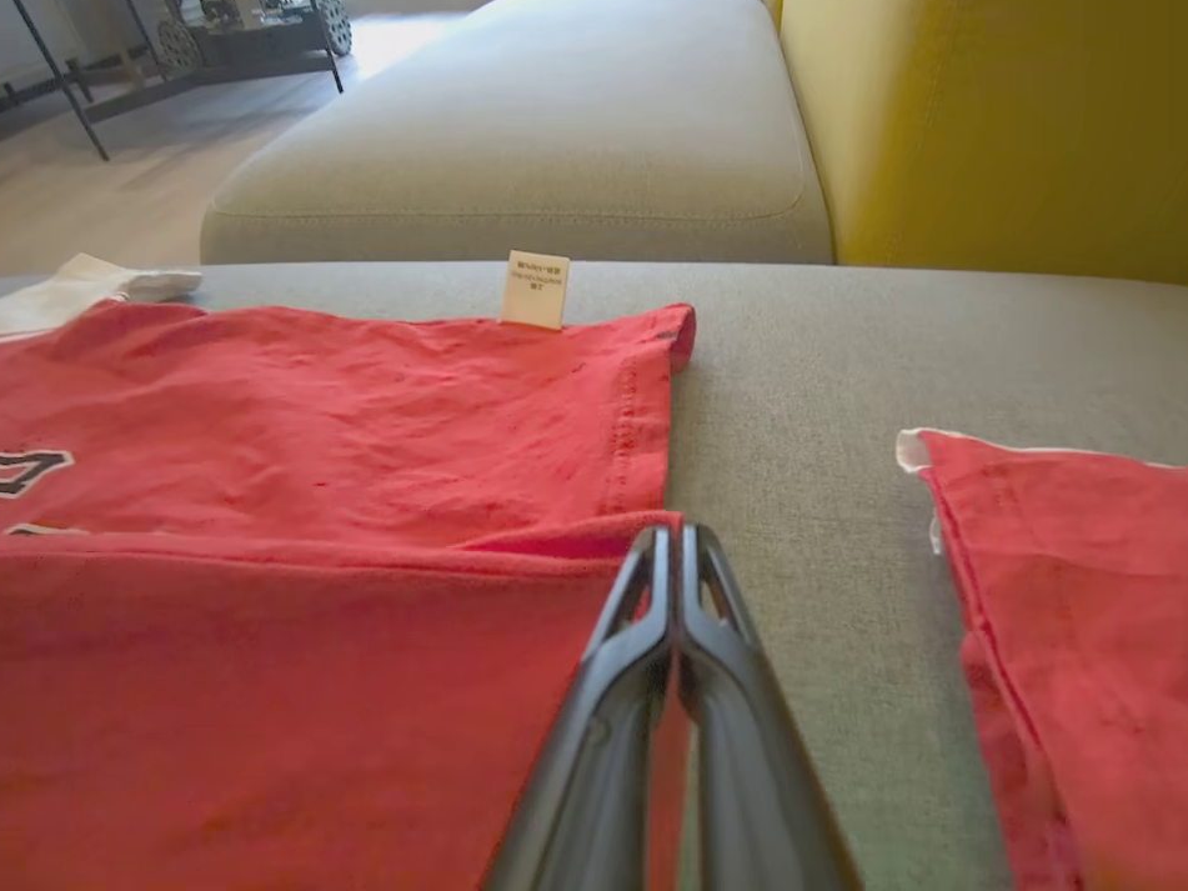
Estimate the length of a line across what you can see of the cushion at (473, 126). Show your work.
True size: about 50.4 cm
Edges: (295, 126), (802, 126)
Apparent size = 802 - 295 = 507 px
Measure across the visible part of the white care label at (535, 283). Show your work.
True size: about 3.2 cm
Edges: (530, 324), (540, 254)
Apparent size = sqrt((540 - 530)^2 + (324 - 254)^2) = 71 px
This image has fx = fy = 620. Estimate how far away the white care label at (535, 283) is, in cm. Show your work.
Depth = focal length * true size / apparent size = 620 * 3.2 / 71 = 27.9 cm
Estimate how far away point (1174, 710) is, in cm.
10.5
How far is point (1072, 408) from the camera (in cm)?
24.2
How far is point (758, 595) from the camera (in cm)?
17.5
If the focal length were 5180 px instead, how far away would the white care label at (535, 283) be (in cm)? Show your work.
Depth = focal length * true size / apparent size = 5180 * 3.2 / 71 = 233.5 cm
